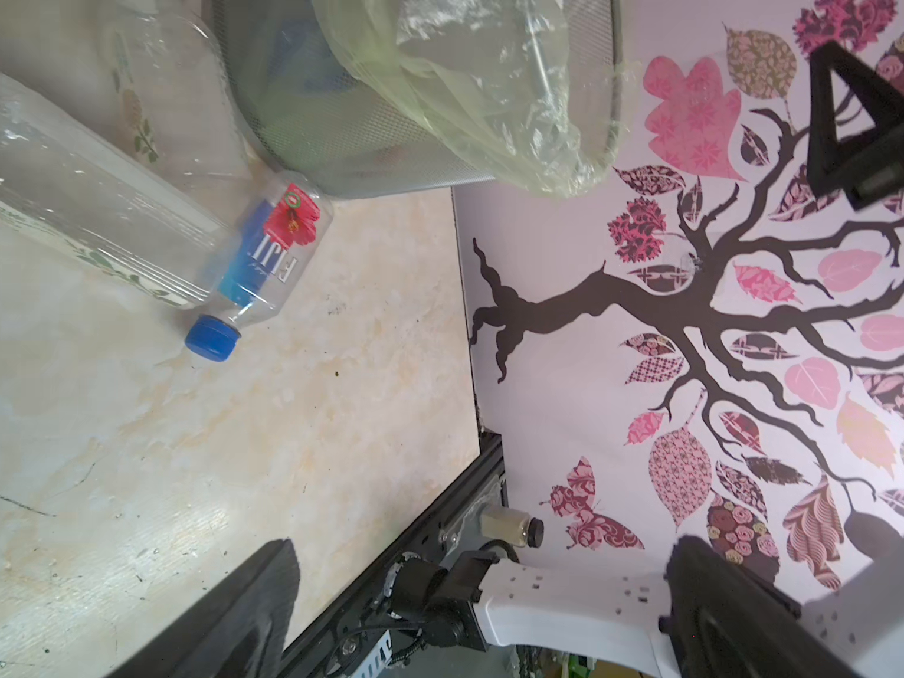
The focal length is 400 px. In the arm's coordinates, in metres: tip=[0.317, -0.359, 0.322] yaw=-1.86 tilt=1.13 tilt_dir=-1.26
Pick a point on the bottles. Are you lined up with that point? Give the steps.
Bottles: at (62, 183)
Spot straight below the gripper: (45, 445)
Error right in the picture ≈ -0.016 m (measured in the arm's xy plane; from this camera angle, the point appears right of the landing spot)
Error up in the picture ≈ 0.137 m
Picture right, in the arm's axes = (cos(yaw), sin(yaw)) = (cos(-1.86), sin(-1.86)) = (-0.285, -0.958)
Picture up, in the arm's axes = (-sin(yaw), cos(yaw)) = (0.958, -0.285)
Move = error right * picture right + error up * picture up = -0.016 * (-0.285, -0.958) + 0.137 * (0.958, -0.285) = (0.136, -0.024) m
Goal = tip + move = (0.317, -0.359) + (0.136, -0.024) = (0.453, -0.383) m
Length of the move = sqrt(0.136^2 + (-0.024)^2) = 0.138 m
Lined up (within 0.02 m)? 0.138 >= 0.02, so no
